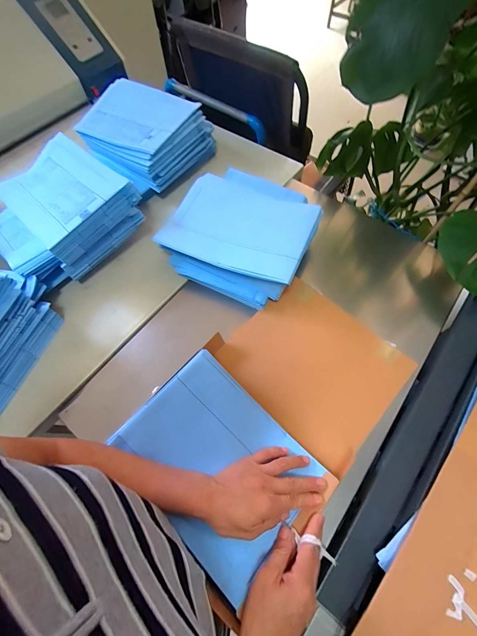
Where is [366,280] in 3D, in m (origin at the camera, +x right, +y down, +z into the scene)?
(0.490, -0.142, 1.043)

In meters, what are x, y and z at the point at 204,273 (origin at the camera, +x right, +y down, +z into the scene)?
(-0.074, -0.095, 0.589)

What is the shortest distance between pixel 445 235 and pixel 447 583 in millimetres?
584

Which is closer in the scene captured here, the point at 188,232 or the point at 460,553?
the point at 460,553

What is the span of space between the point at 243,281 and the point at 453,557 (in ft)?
1.720

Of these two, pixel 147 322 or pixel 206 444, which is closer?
pixel 206 444

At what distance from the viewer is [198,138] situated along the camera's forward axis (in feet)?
2.301

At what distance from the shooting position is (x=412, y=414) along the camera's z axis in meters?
0.483

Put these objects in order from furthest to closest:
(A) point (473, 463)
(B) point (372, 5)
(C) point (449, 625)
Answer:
1. (B) point (372, 5)
2. (A) point (473, 463)
3. (C) point (449, 625)

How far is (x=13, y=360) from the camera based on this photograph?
1.674 feet

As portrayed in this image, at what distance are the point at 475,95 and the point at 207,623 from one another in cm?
96.7

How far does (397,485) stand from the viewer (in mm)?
428

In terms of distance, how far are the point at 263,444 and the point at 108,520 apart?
240mm

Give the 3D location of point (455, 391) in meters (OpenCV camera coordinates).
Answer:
(0.383, 0.129, 0.484)

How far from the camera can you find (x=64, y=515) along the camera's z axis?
236 millimetres

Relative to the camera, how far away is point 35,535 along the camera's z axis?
0.692 feet

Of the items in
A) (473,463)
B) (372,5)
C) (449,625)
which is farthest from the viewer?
(372,5)

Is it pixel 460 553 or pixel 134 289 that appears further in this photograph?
pixel 134 289

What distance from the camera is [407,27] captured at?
1.473ft

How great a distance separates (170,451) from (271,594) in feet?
0.690

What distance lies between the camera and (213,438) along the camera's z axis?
1.420 feet

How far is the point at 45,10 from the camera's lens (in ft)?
2.731

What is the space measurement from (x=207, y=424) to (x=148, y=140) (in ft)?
2.166
